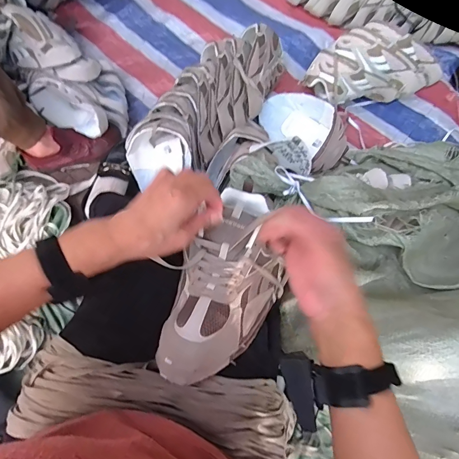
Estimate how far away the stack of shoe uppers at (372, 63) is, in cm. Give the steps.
Opposite edges: (307, 87), (420, 44)
True size ≈ 30.3 cm
Apparent size = √((420 − 307)² + (87 − 44)²) = 121 px
Focal length ≈ 350 px
Distance = focal length × true size / apparent size = 350 × 30.3 / 121 = 87.6 cm
